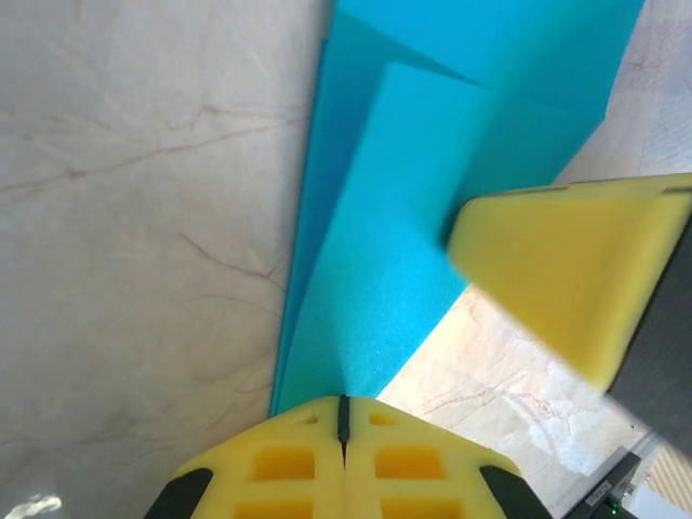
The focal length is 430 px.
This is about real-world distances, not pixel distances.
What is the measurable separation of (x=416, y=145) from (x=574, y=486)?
33.1 cm

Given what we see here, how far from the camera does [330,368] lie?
0.086 metres

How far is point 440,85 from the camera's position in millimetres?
76

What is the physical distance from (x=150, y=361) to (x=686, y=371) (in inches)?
3.25

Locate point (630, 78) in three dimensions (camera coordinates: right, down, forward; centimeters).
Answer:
(8.6, -5.4, 12.4)

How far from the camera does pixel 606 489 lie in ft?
1.203

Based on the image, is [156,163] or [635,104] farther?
[635,104]

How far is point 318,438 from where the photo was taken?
7.1 cm

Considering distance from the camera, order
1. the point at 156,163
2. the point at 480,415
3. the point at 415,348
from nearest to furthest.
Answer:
the point at 156,163
the point at 415,348
the point at 480,415

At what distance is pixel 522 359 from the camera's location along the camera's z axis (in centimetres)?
15.2

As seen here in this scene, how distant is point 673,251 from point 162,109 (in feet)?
0.250

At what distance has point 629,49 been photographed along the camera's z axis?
117 mm

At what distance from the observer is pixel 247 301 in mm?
69

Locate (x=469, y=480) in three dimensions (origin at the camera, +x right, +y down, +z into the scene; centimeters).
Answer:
(1.8, 3.1, 5.9)

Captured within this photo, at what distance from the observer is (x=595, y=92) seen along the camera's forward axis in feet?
0.372

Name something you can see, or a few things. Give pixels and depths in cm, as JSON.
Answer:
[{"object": "paper", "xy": [399, 226], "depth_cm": 8.2}]

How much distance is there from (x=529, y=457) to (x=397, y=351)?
0.152 m

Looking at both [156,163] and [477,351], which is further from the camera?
[477,351]
